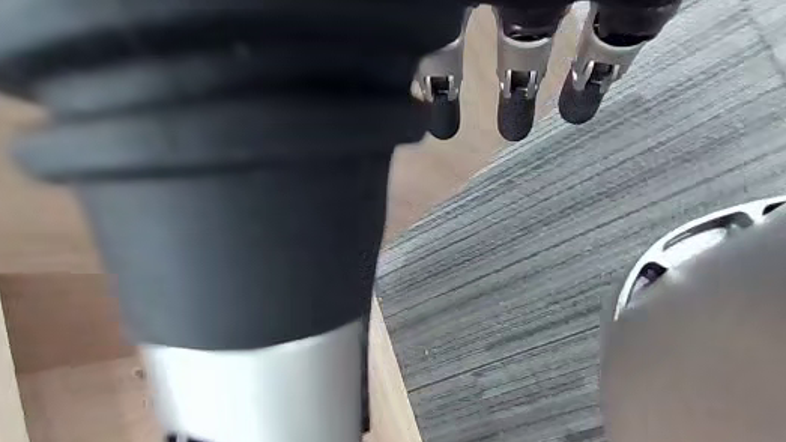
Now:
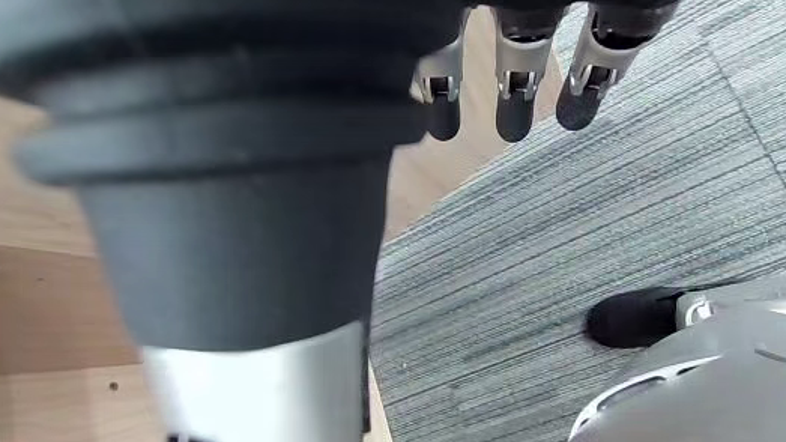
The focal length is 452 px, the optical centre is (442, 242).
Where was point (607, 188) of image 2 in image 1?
[638, 171]
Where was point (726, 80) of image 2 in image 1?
[769, 50]
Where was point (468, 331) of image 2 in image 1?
[490, 319]
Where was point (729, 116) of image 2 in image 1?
[772, 91]
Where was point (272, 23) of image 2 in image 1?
on the gripper
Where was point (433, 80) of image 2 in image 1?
on the gripper
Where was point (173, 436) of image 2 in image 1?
on the gripper
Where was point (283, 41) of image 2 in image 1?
on the gripper
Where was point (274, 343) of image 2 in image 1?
on the gripper
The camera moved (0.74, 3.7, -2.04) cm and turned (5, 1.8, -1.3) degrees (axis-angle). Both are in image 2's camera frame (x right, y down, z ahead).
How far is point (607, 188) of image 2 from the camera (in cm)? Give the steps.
Same point in image 1: (638, 171)
Lens distortion: small
With the camera's turn undone = (638, 171) rotated by (-5, -1.8, 1.3) degrees = (621, 216)
Parallax in y = 216 − 188 = 28 px
Pixels from centre = 216 − 242 = -26 px
Depth = (focal length × move down − pixels from centre × move ahead) ÷ parallax = (452 × 3.7 − (-26) × (-2.04)) ÷ 28 = (1672.4 − 53.04) ÷ 28 = 1619.36 ÷ 28 = 57.8 cm
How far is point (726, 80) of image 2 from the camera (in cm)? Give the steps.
Same point in image 1: (769, 50)
Lens distortion: small
With the camera's turn undone = (769, 50) rotated by (-5, -1.8, 1.3) degrees = (742, 105)
Parallax in y = 105 − 80 = 25 px
Pixels from centre = 105 − 242 = -137 px
Depth = (focal length × move down − pixels from centre × move ahead) ÷ parallax = (452 × 3.7 − (-137) × (-2.04)) ÷ 25 = (1672.4 − 279.48) ÷ 25 = 1392.92 ÷ 25 = 55.7 cm
